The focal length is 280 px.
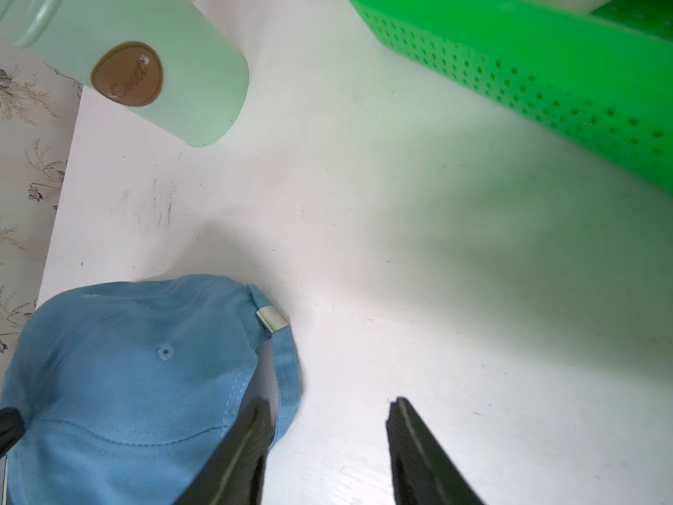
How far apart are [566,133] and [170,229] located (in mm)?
330

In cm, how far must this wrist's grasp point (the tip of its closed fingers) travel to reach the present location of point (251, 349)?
9.4

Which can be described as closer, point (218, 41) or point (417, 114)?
point (417, 114)

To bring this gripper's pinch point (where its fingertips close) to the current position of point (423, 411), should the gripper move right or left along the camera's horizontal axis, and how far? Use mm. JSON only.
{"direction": "right", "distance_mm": 53}

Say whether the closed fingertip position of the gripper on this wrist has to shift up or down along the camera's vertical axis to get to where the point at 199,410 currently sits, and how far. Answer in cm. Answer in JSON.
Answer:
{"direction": "down", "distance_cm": 2.7}

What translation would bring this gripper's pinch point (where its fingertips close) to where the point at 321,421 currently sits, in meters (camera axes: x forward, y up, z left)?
(0.095, -0.055, 0.006)

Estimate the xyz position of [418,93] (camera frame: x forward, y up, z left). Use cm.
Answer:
(19.6, 10.2, -5.6)

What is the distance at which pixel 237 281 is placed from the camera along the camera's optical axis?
0.241 metres

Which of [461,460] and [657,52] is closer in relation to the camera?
[657,52]

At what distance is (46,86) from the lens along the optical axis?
450 mm

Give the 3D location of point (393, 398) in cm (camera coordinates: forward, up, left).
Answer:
(17.3, -8.2, -3.4)

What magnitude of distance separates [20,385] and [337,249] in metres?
0.188

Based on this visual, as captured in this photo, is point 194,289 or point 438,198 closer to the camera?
point 438,198

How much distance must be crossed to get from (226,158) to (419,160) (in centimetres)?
18.4

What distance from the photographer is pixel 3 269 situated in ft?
1.359

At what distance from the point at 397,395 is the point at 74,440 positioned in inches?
6.54

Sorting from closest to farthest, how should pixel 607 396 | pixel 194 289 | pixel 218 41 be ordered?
pixel 607 396 < pixel 194 289 < pixel 218 41

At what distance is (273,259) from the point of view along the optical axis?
228mm

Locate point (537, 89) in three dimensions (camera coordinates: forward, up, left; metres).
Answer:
(0.134, 0.069, -0.092)

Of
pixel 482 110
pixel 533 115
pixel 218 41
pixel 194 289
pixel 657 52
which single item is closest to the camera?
pixel 657 52

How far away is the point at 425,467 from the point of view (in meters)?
0.066

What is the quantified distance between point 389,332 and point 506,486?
0.087m

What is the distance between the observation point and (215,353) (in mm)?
159

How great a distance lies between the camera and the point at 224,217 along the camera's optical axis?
26.0cm

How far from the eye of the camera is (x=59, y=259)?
1.310ft

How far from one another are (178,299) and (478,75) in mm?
226

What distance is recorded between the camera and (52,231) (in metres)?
0.463
